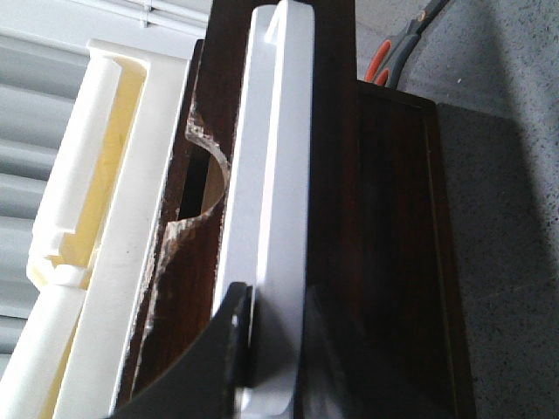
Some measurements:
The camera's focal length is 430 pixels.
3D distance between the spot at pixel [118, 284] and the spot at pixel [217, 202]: 12 cm
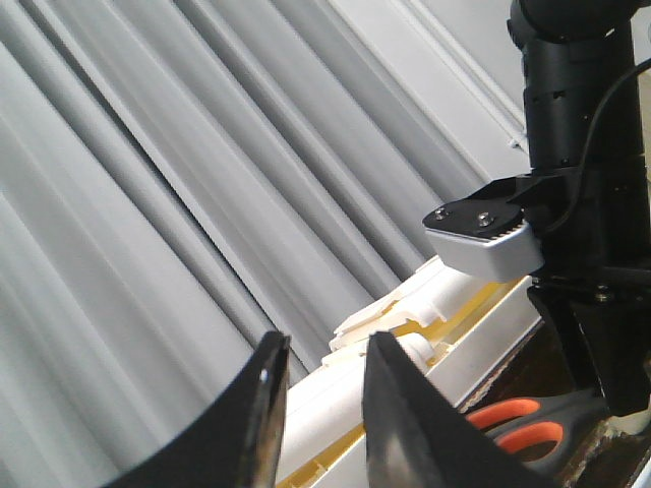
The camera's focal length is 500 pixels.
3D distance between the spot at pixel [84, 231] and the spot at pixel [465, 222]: 77 cm
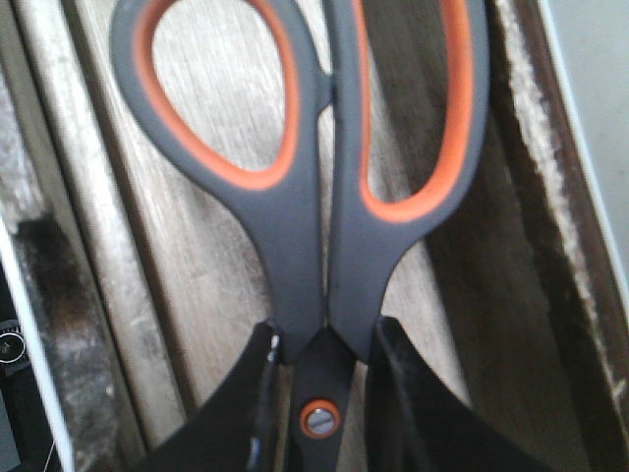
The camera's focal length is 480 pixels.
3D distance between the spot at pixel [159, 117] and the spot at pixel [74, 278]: 4 cm
